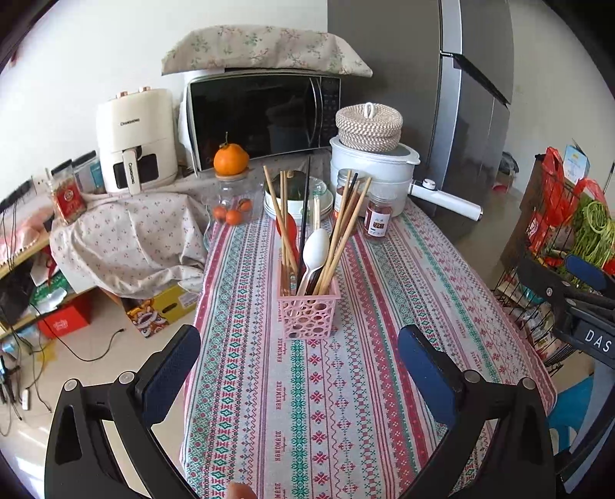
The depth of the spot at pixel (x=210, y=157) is 53.4 centimetres.
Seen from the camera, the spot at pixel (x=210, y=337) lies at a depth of 33.2 centimetres.
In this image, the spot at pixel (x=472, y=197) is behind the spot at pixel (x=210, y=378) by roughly 58.6 centimetres.
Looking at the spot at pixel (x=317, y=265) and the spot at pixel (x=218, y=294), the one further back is the spot at pixel (x=218, y=294).
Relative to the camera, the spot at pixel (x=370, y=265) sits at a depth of 46.3 centimetres.
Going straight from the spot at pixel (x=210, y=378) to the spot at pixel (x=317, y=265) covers 21.6 centimetres.
